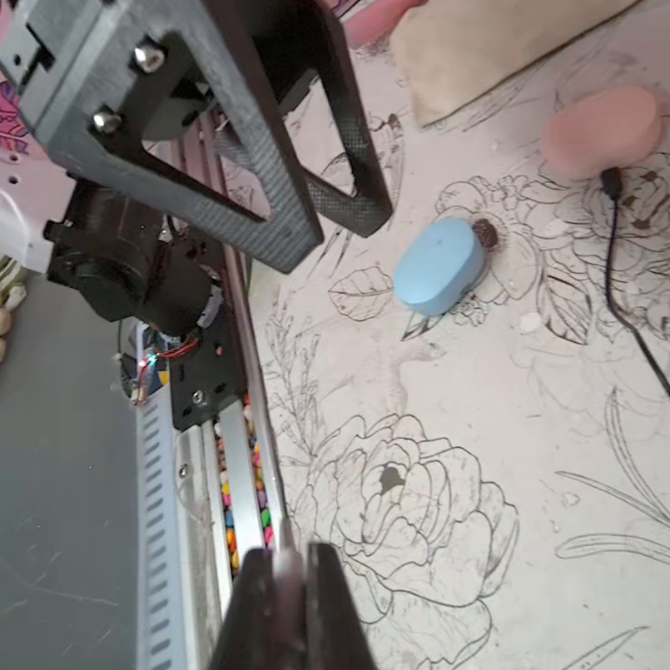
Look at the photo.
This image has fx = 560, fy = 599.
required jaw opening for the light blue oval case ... 2 inches
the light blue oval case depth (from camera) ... 13 inches
